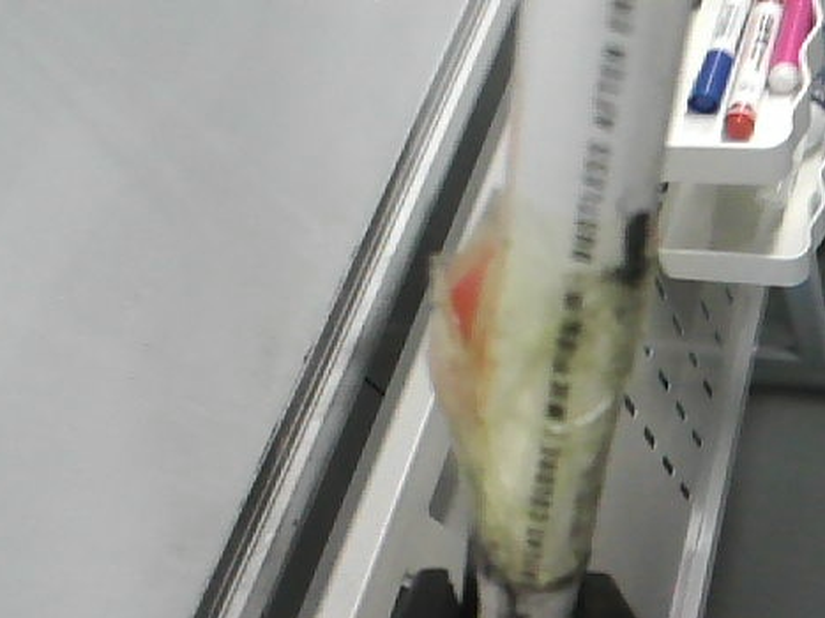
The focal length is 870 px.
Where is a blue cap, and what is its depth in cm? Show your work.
Pixel: (714, 75)
Endpoints: (700, 111), (723, 52)
Size in the image = sqrt((723 - 700)**2 + (111 - 52)**2) = 63 px
Real size ~ 3.2 cm
Depth = focal length * real size / size in the image = 870 * 3.2 / 63 = 44.2 cm
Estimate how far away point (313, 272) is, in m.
0.236
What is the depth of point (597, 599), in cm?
10.3
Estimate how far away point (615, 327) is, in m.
0.086
